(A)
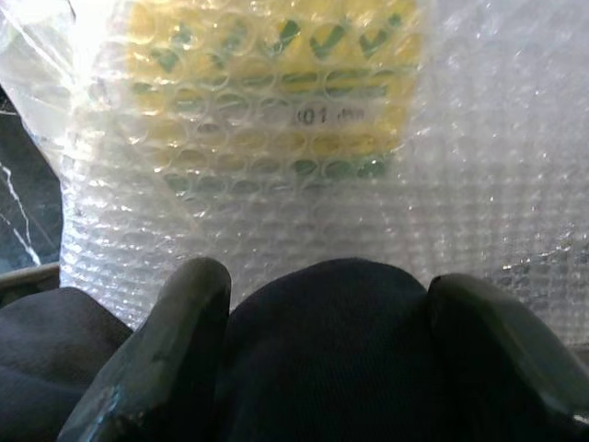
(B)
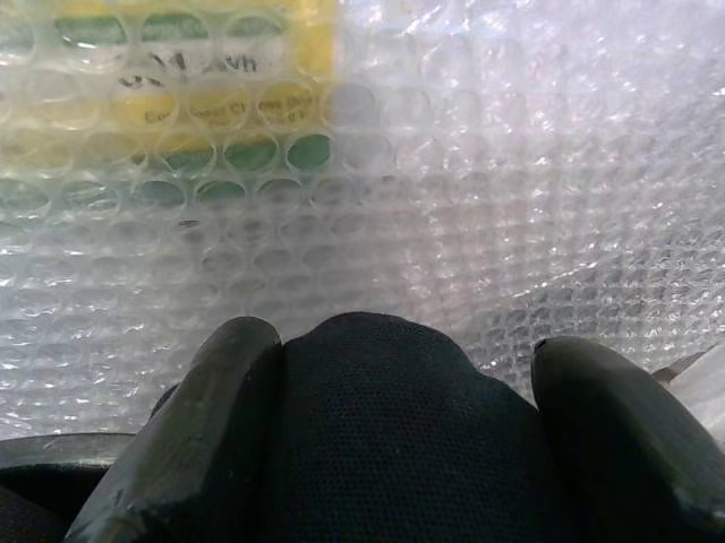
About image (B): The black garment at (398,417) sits 3in from the camera.
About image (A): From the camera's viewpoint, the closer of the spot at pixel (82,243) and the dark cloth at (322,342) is the dark cloth at (322,342).
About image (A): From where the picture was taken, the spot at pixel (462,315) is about 3in away.
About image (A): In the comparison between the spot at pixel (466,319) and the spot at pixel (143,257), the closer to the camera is the spot at pixel (466,319).
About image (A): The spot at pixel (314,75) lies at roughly 3in from the camera.
